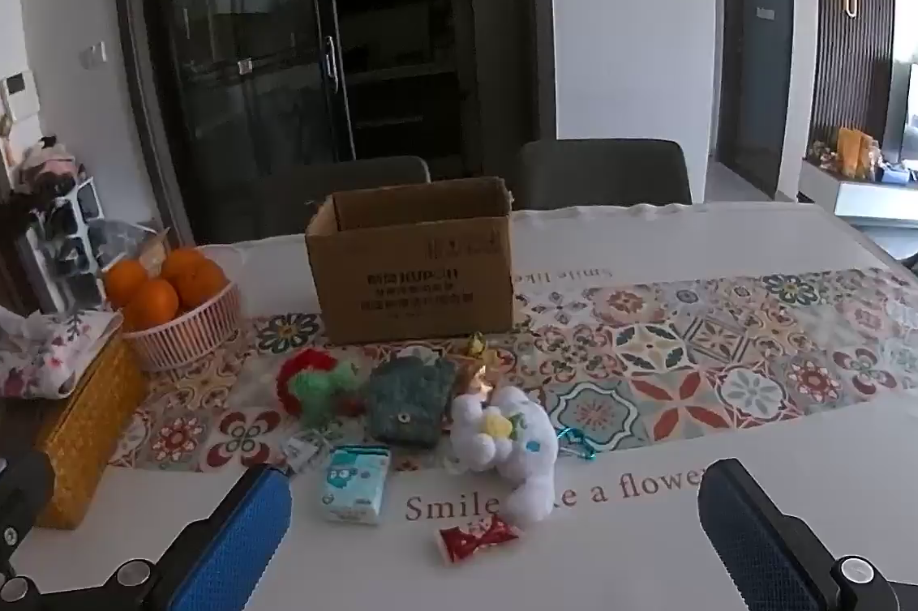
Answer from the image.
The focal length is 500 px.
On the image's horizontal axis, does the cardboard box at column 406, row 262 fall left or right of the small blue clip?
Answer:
Left.
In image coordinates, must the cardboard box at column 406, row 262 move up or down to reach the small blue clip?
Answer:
Down.
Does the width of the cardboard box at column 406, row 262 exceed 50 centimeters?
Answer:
No.
